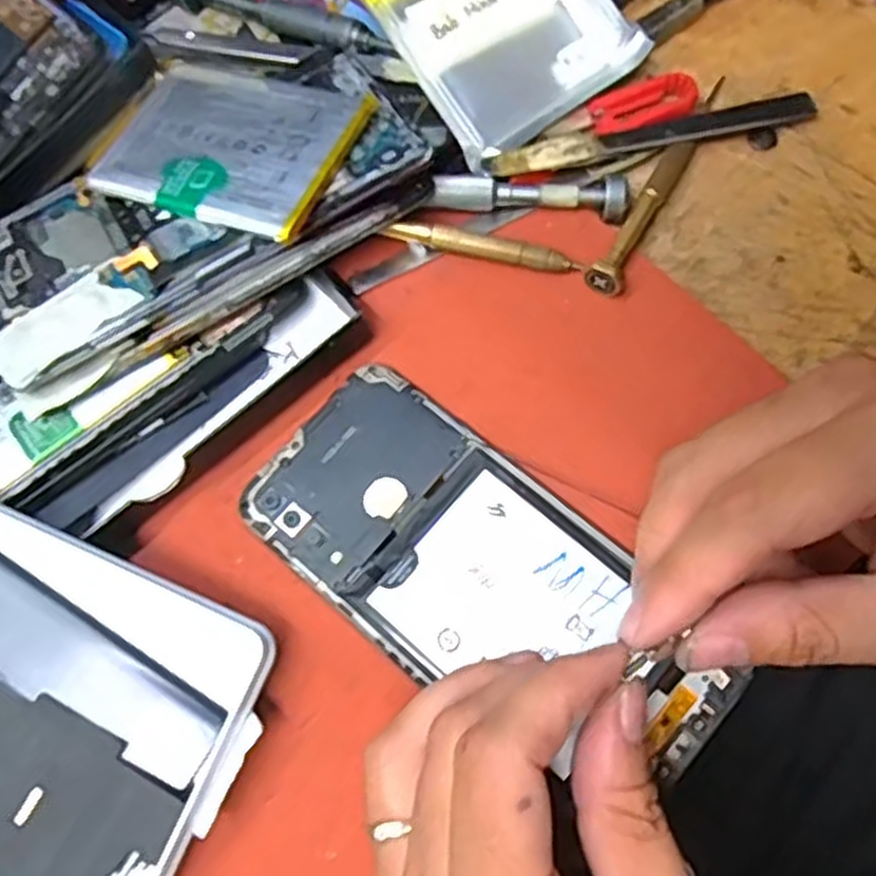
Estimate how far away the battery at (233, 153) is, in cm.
29.3
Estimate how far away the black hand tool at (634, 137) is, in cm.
31.7
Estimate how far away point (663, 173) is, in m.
0.305
